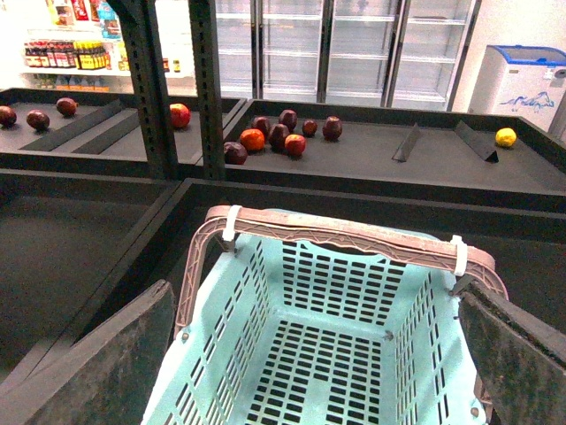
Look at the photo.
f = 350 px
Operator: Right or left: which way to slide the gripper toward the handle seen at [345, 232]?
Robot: Right.
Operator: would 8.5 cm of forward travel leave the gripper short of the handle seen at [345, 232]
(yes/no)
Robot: Yes.
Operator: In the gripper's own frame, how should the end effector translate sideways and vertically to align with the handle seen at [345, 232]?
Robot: 4.5 cm to the right, then 9.3 cm down.
